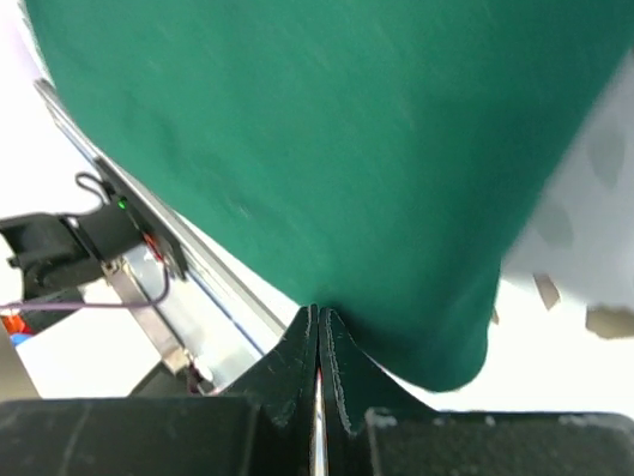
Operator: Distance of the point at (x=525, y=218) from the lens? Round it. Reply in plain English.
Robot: Maybe 0.12 m.
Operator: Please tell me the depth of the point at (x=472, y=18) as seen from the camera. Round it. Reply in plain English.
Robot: The camera is 0.09 m from the point at (x=472, y=18).
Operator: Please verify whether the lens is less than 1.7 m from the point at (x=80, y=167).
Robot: Yes
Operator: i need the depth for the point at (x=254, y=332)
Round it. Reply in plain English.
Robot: It's about 0.45 m away.
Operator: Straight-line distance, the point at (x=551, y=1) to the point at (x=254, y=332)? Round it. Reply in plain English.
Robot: About 0.40 m apart.
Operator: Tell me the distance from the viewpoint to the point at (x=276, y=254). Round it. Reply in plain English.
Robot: Close to 0.18 m.
